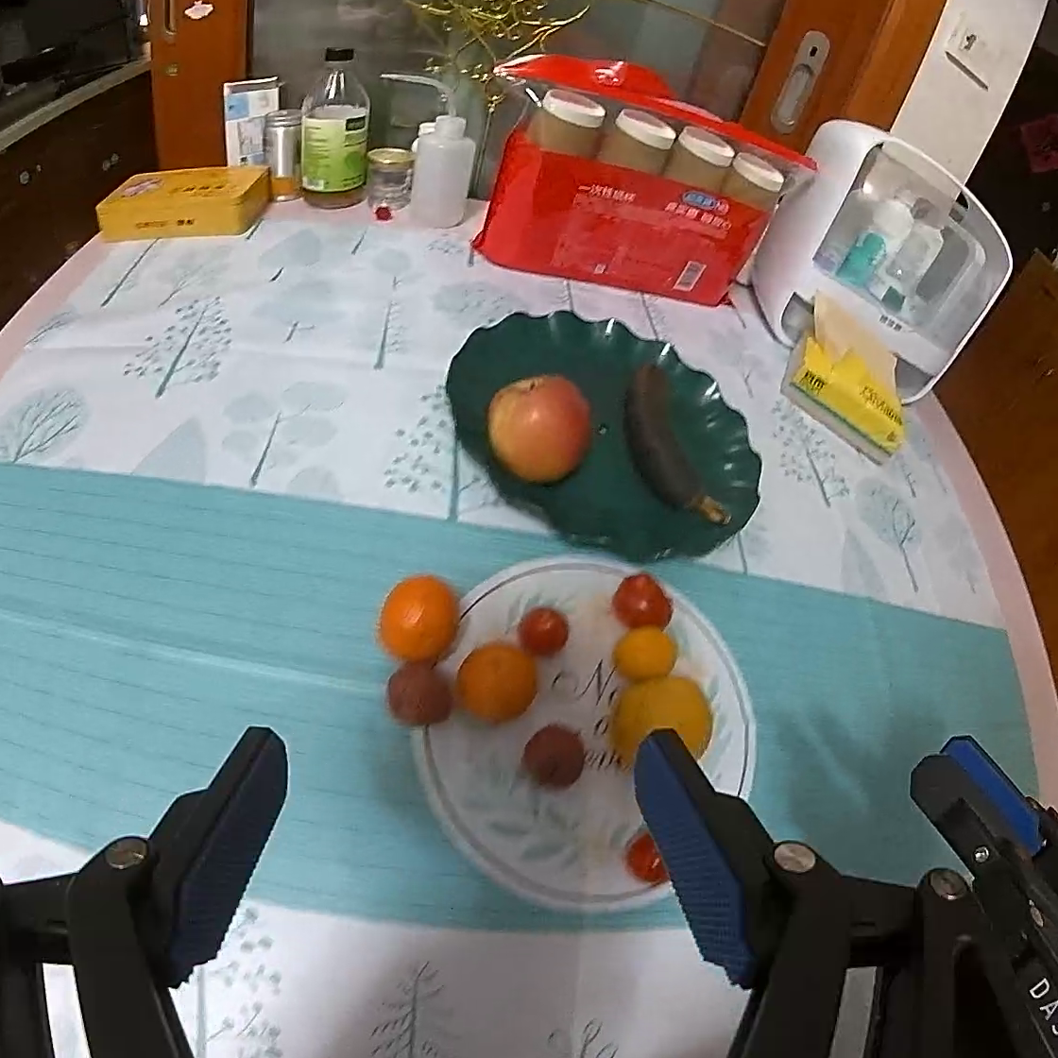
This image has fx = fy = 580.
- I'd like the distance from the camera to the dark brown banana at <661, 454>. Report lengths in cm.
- Roughly 36.3 cm from the viewpoint.
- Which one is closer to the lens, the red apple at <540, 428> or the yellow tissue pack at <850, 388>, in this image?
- The red apple is nearer.
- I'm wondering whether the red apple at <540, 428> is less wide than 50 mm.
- no
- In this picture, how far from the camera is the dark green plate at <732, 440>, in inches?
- It's 16.2 in away.
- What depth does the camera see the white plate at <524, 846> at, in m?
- Roughly 0.266 m from the viewpoint.
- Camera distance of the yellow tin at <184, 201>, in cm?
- 45.9 cm or so.
